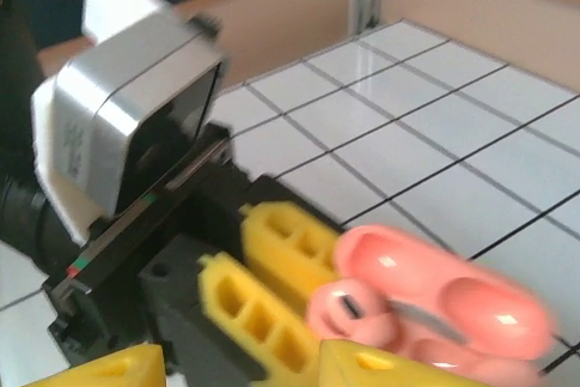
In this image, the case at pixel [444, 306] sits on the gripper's right.
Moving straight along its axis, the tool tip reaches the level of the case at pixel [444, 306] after four centimetres.
